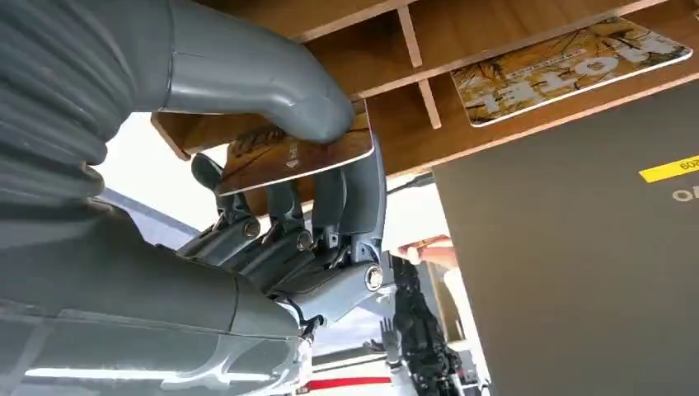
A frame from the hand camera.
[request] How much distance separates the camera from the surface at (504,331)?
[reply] Close to 22.6 centimeters.
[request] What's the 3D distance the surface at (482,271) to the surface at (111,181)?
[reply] Approximately 34.6 centimeters.
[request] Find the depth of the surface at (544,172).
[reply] I'd say 29.1 centimeters.
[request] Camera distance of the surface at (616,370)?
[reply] Roughly 19.0 centimeters from the viewpoint.
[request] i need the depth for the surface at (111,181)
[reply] It's 34.4 centimeters away.
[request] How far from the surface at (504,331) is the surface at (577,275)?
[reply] The distance is about 6.0 centimeters.
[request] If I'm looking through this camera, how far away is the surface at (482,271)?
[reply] About 25.9 centimeters from the camera.
